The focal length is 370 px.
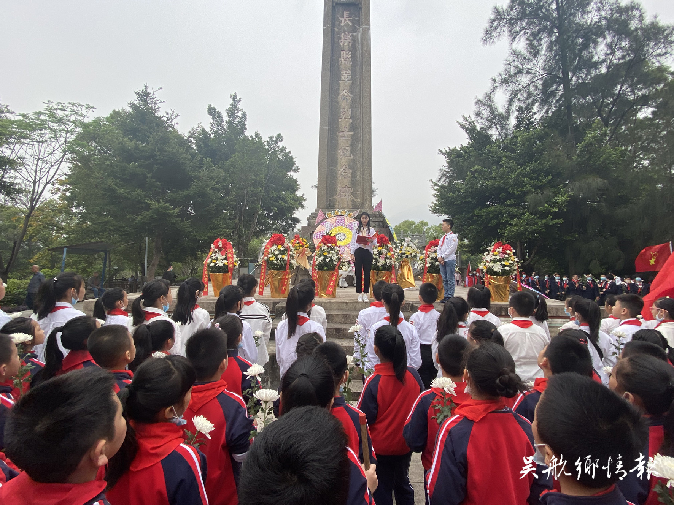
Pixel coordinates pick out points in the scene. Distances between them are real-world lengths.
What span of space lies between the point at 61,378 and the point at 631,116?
25.7 meters

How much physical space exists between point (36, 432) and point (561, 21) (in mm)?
26311

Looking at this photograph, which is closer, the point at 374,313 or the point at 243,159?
the point at 374,313

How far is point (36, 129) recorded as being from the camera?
727 inches

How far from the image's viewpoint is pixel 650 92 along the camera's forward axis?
18.7 metres

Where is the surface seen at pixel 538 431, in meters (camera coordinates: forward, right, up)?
(1.20, 0.65, -0.58)

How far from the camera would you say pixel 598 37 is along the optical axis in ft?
63.5

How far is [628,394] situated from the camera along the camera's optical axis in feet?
5.28

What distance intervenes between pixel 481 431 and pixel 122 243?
73.8 feet

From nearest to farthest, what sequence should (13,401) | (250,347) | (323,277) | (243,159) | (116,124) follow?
(13,401) → (250,347) → (323,277) → (116,124) → (243,159)

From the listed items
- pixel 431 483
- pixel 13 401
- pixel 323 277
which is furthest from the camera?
pixel 323 277

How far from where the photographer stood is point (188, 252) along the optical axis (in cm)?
2200

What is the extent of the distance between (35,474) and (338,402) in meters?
1.07

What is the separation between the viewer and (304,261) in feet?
28.8

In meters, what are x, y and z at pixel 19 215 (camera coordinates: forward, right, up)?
(22.05, -18.91, 2.22)

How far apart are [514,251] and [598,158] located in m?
12.9

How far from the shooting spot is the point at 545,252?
19578 mm

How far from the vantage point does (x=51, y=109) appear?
62.3ft

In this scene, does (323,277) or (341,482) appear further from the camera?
(323,277)

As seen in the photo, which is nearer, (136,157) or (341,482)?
(341,482)

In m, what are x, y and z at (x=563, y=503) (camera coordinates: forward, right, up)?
(1.06, 0.65, -0.72)

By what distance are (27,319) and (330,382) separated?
7.70ft

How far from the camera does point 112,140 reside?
20109mm
